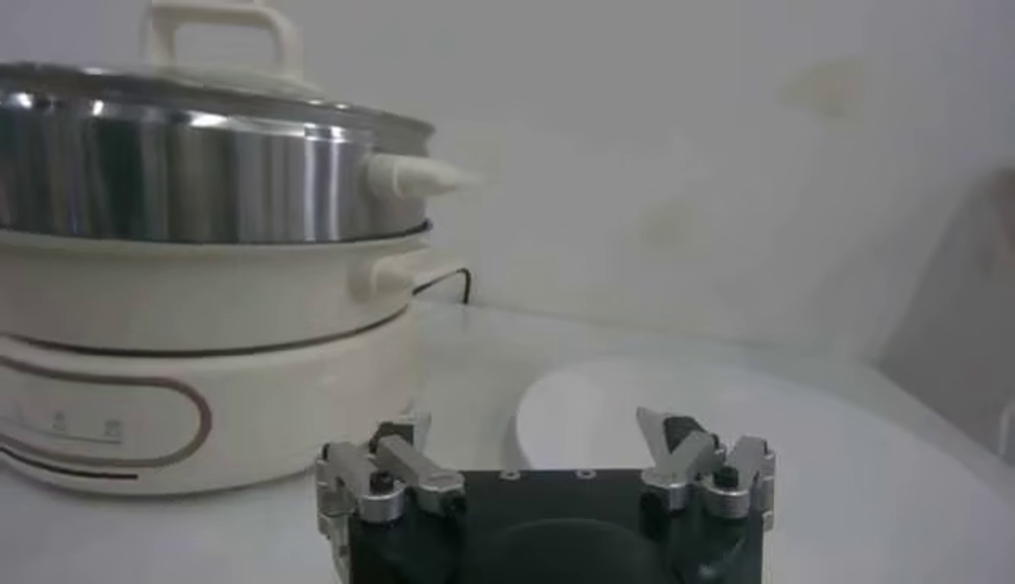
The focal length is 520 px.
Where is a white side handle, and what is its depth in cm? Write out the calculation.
Pixel: (403, 176)
Endpoints: (421, 199), (423, 158)
Size in the image = √((423 - 421)² + (199 - 158)²) = 41 px
Actual size ≈ 2.4 cm
Depth = focal length × actual size / size in the image = 520 × 2.4 / 41 = 30.4 cm
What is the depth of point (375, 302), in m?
0.315
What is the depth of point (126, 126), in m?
0.227
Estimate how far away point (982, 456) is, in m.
0.458
